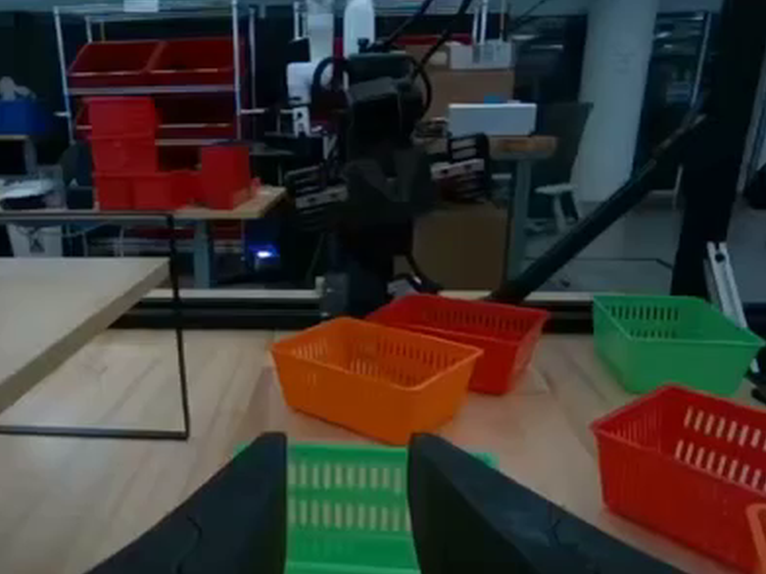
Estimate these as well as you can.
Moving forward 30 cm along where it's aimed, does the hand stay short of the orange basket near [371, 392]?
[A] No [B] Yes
B
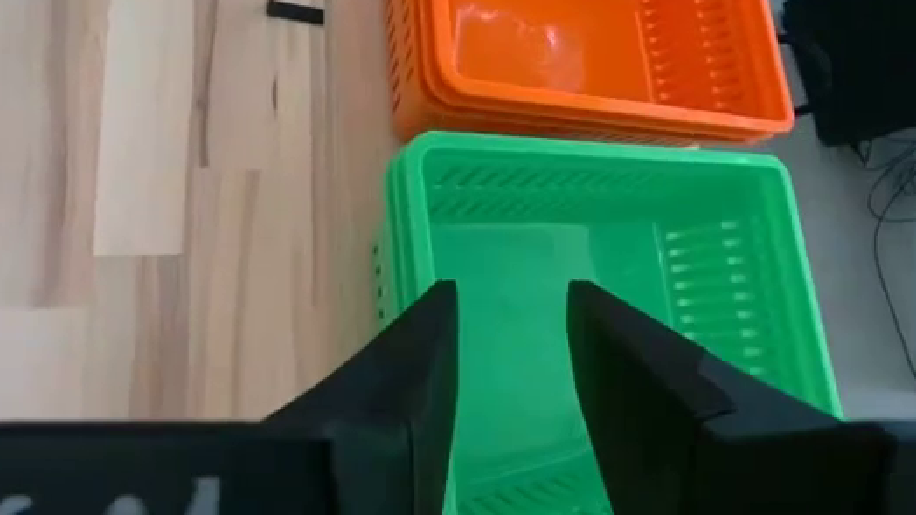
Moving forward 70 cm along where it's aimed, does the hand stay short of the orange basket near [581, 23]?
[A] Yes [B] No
B
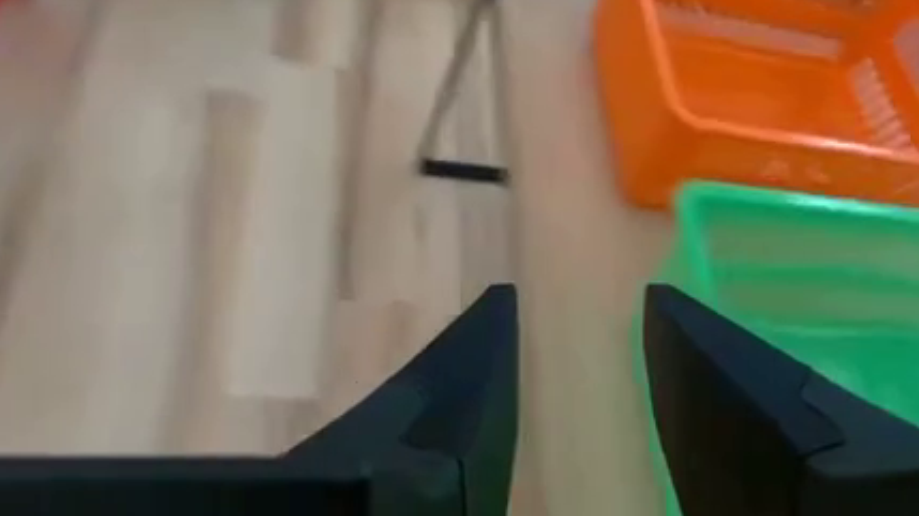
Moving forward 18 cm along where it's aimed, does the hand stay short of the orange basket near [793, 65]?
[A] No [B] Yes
B
